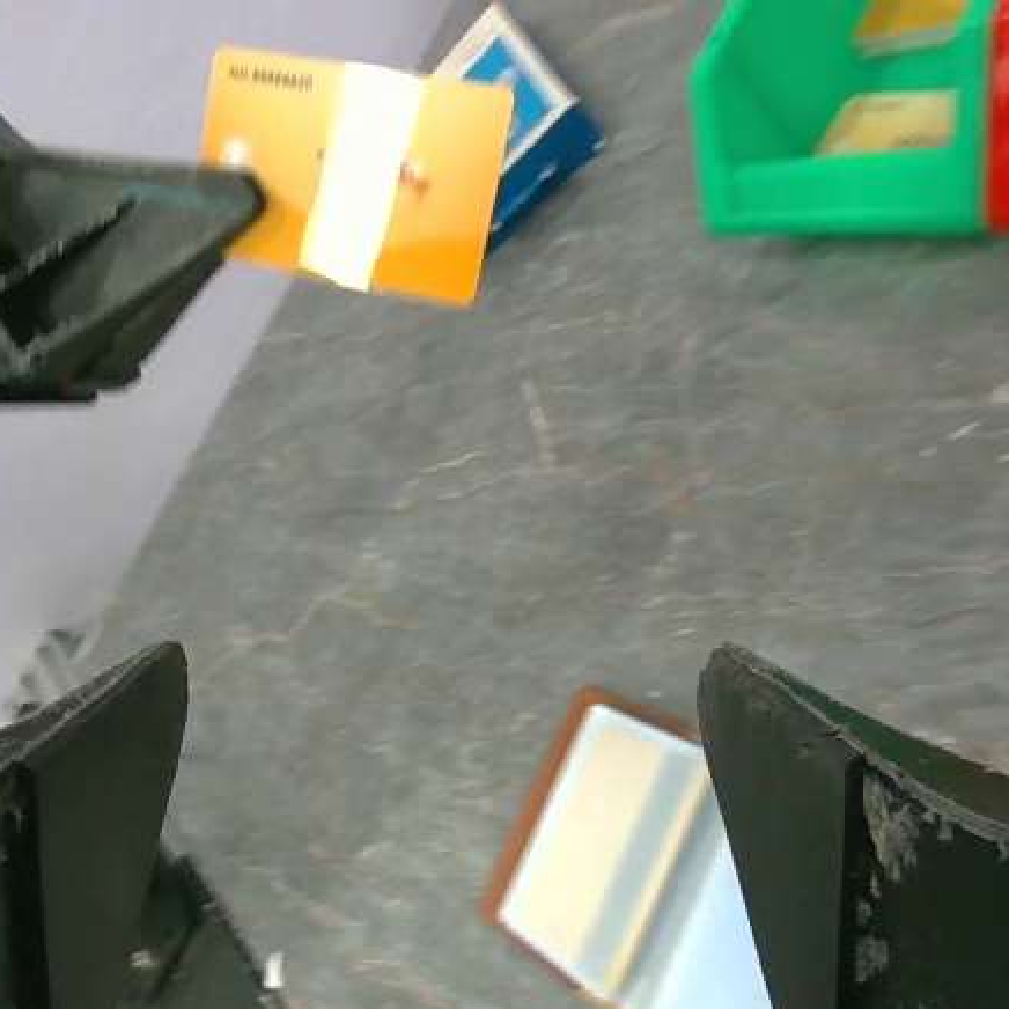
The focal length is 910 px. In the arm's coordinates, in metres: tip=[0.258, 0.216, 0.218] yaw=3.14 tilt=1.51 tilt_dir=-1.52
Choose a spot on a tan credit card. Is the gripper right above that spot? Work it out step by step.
Tan credit card: at (376, 163)
Spot straight below the gripper: (871, 899)
Gap right in the picture ≈ -0.011 m
Gap up in the picture ≈ 0.144 m
Picture right, in the arm's axes = (cos(yaw), sin(yaw)) = (cos(3.14), sin(3.14)) = (-1.000, 0.002)
Picture up, in the arm's axes = (-sin(yaw), cos(yaw)) = (-0.002, -1.000)
Move = gap right × picture right + gap up × picture up = -0.011 × (-1.000, 0.002) + 0.144 × (-0.002, -1.000) = (0.011, -0.144) m
New position = tip + move = (0.258, 0.216) + (0.011, -0.144) = (0.269, 0.072) m
Distance to move = √(0.011² + (-0.144)²) = 0.144 m
Lined up (within 0.02 m)? 0.144 ≥ 0.02, so no
